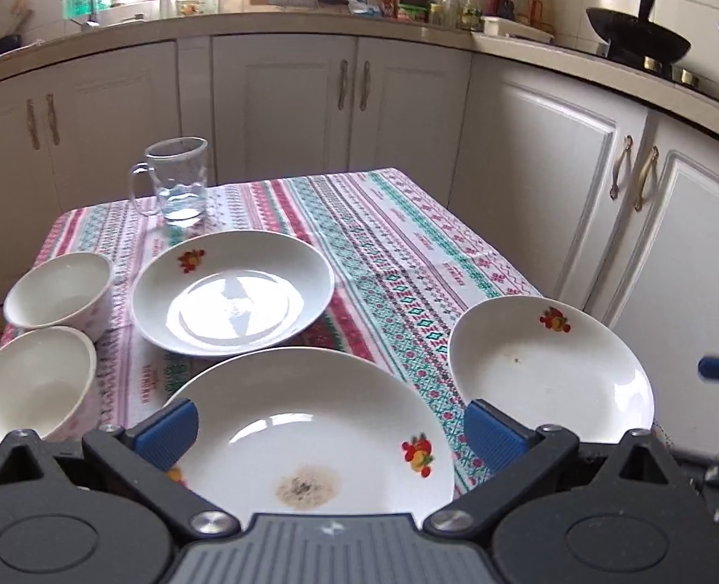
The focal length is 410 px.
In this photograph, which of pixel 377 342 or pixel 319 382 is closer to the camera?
pixel 319 382

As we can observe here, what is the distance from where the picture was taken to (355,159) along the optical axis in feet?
3.75

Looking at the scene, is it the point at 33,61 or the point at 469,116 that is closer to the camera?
the point at 33,61

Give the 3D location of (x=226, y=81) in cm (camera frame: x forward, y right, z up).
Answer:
(88.1, -32.2, 52.6)

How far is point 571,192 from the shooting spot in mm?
841

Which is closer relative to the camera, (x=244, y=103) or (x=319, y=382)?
(x=319, y=382)

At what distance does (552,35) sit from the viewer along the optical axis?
119.6 cm

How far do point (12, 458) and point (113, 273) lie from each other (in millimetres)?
269

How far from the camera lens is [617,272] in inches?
30.05

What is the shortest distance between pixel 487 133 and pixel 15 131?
4.238 ft

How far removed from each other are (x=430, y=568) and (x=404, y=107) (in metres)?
1.20

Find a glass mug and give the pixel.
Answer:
(177, 177)

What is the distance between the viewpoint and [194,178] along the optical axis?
1.496ft

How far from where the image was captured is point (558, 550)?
0.05 metres

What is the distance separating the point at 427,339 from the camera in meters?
0.34

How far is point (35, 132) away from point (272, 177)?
672mm

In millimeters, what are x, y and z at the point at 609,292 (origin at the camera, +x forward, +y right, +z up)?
(791, 560, 4)

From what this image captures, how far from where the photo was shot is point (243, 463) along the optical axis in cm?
23.0

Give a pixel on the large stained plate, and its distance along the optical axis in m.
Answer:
[308,440], 0.250 m

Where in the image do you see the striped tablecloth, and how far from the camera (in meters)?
[391, 243], 0.471 meters
